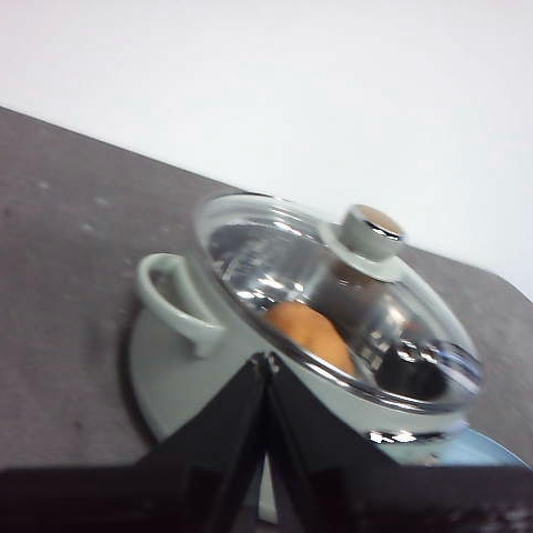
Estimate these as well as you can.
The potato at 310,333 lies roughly 0.234 meters from the fingertips.
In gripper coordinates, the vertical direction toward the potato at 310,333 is down.
